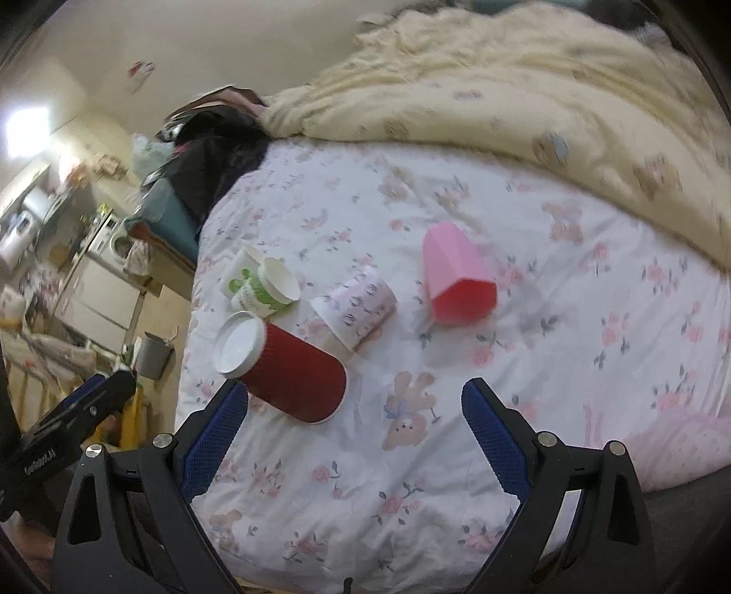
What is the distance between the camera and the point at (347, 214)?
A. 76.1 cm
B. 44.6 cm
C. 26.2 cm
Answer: B. 44.6 cm
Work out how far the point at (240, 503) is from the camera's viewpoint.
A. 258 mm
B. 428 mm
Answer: A. 258 mm
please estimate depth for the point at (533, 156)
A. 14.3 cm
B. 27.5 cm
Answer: B. 27.5 cm
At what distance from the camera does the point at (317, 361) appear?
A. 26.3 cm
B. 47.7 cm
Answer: A. 26.3 cm
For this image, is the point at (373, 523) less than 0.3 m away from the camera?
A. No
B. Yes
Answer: B. Yes
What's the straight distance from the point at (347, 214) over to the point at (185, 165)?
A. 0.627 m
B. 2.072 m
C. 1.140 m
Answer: A. 0.627 m
